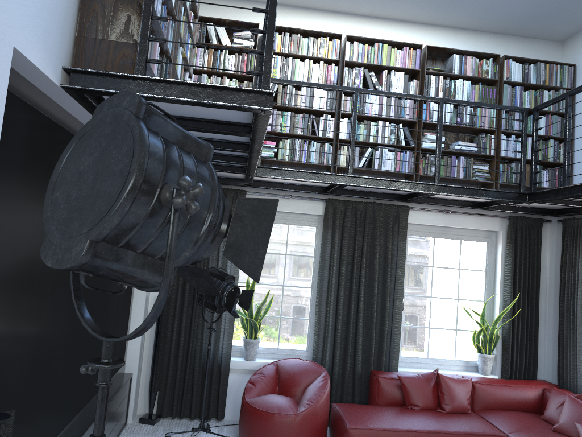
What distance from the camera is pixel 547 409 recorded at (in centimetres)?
481

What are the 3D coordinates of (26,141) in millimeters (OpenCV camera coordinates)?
(-1165, -248, 2222)

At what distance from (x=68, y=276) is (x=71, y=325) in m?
0.36

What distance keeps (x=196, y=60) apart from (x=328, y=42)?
142 centimetres

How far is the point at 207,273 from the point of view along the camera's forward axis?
1.17 meters

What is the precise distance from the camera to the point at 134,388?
16.1 ft

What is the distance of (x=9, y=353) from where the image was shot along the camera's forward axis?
2.25 meters

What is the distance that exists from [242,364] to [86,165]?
15.0 feet

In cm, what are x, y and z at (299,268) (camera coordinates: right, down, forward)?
(10, 78, 559)

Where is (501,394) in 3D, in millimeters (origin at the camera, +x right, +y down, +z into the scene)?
(2142, 1989, 5123)

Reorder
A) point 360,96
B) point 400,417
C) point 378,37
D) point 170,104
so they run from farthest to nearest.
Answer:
point 378,37, point 360,96, point 400,417, point 170,104

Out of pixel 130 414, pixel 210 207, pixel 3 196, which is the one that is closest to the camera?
pixel 210 207

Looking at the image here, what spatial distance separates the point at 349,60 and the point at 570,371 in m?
3.98

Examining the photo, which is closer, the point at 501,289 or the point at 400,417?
the point at 400,417

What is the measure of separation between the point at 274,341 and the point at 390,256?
1557 millimetres

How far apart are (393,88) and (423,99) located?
737 mm

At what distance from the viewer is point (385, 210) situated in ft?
18.1

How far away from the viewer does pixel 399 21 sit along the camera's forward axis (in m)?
5.83

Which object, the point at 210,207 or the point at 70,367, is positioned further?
the point at 70,367

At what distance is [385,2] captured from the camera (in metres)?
5.45

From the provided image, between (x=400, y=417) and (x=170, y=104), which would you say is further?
(x=400, y=417)

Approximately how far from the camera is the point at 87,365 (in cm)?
102

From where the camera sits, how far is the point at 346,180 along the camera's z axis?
15.2 ft
